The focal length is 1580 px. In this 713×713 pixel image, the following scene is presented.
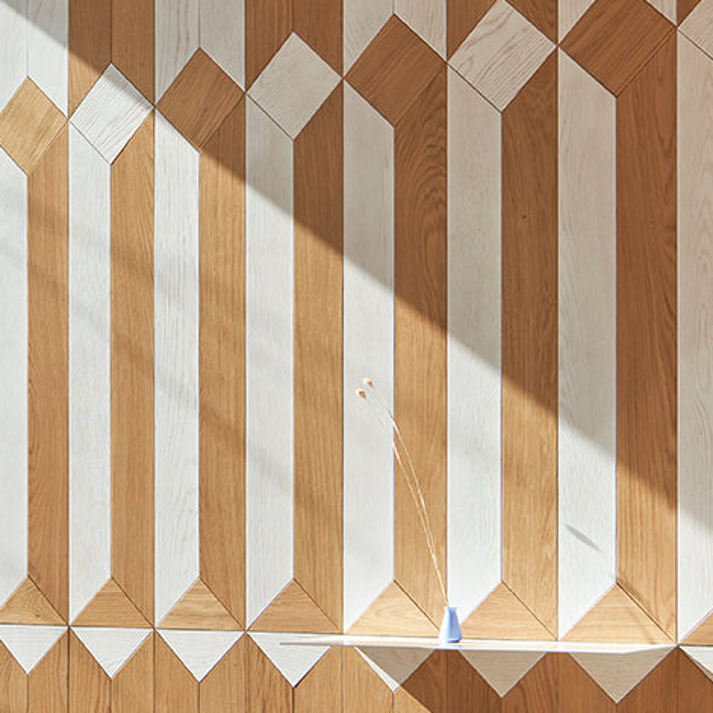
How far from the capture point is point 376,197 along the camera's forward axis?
10.0 feet

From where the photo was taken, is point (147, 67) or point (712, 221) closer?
point (712, 221)

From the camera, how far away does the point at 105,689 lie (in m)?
3.20

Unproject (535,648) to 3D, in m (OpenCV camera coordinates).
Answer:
(0.31, 0.51, 2.74)

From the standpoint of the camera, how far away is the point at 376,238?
3043mm

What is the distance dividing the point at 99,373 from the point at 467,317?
2.69ft

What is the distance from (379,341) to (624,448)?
1.69 feet

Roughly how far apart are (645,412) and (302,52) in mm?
982

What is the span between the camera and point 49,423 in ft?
11.0

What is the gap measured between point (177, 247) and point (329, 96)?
432mm

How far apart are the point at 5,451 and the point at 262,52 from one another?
1005 millimetres

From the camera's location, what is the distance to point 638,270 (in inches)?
111

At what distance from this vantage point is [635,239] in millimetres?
2820

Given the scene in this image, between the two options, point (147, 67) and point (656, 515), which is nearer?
point (656, 515)

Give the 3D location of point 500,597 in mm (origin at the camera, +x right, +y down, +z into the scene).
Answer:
(261, 437, 2874)

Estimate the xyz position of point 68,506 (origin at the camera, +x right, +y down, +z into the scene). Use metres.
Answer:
(-0.61, 0.32, 3.30)

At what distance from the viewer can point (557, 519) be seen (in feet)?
9.33

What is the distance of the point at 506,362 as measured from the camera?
2.91m

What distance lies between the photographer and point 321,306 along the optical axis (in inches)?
121

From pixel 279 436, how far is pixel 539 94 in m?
0.80
